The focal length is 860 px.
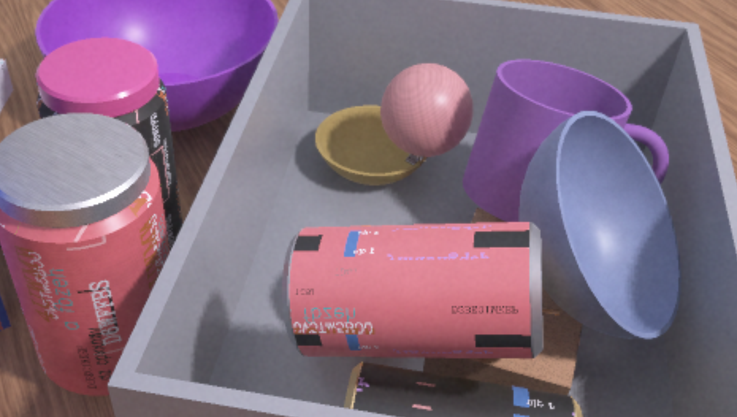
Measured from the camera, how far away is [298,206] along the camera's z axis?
64.6cm

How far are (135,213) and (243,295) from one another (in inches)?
5.98

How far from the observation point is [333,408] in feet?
1.212

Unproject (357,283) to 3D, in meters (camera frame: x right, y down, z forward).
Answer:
(-0.005, 0.035, 0.401)

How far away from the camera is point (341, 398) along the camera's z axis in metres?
0.515

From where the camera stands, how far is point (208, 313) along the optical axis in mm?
494

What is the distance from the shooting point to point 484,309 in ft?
1.277

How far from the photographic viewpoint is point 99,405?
1.656ft

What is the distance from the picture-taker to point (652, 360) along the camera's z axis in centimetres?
55.2

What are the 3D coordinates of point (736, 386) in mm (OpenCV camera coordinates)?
(183, 89, 429)

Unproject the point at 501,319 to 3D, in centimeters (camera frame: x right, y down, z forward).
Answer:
(6.0, 5.0, 38.9)

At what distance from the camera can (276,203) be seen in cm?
64.7

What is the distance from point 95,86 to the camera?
489 millimetres
